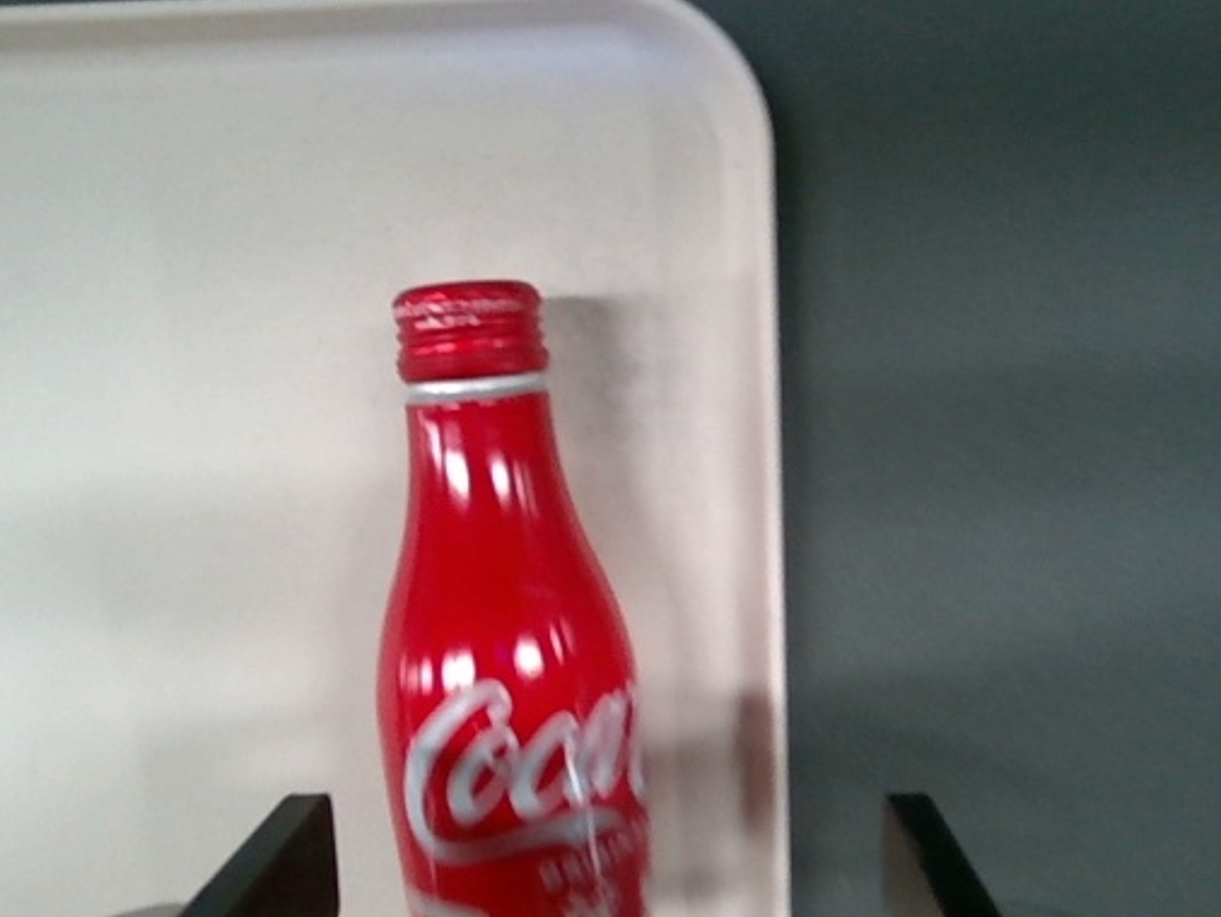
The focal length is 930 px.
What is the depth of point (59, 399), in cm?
20.9
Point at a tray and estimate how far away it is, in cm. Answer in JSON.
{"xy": [155, 213], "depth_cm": 20.3}
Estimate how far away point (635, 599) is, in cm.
21.1
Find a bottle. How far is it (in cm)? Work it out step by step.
Pixel: (510, 732)
Opposite edges: (379, 692), (634, 669)
Size in the image = sqrt((634 - 379)^2 + (692 - 669)^2) = 256 px
True size ≈ 4.6 cm
Distance from the camera = focal length * true size / size in the image = 930 * 4.6 / 256 = 16.7 cm
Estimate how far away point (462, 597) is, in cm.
16.2
